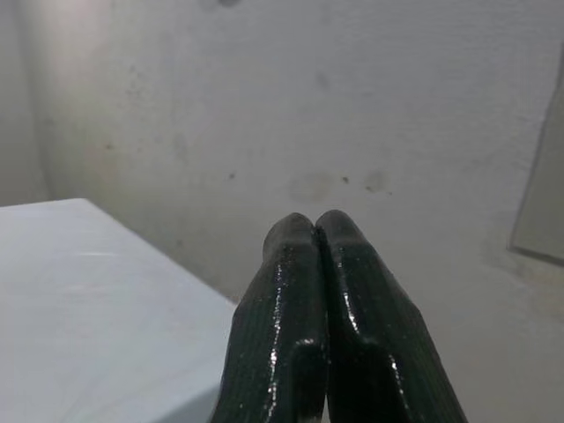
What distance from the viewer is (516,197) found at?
322 mm

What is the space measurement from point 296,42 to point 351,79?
10.5 centimetres

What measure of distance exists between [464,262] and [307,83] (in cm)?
29.1

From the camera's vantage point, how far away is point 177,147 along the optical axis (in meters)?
0.79

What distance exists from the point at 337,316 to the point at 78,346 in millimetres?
372

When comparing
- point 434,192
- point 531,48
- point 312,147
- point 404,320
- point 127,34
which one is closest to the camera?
point 404,320

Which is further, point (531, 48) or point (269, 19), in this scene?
point (269, 19)

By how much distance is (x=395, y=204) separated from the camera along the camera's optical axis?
413 millimetres

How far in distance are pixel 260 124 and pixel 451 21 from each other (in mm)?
295

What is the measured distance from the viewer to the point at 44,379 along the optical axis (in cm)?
30.7

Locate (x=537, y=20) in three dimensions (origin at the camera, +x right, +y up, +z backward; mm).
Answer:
(208, 152, -294)

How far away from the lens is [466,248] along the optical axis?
0.36 meters

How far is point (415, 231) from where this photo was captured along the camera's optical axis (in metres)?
0.40

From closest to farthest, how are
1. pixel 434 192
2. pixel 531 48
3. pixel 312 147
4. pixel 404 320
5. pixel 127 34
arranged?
1. pixel 404 320
2. pixel 531 48
3. pixel 434 192
4. pixel 312 147
5. pixel 127 34

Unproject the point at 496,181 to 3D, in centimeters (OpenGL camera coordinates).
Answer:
(20.0, 2.4, -33.3)

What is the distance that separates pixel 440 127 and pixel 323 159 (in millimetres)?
156

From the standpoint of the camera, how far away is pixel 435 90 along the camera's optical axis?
36.0 cm

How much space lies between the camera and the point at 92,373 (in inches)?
12.40

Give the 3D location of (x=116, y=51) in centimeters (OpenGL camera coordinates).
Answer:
(-40.3, 37.9, -87.5)

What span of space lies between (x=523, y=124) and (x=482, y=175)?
55mm

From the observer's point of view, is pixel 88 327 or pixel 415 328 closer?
pixel 415 328

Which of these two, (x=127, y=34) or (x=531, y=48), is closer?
(x=531, y=48)

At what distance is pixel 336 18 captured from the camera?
0.43m
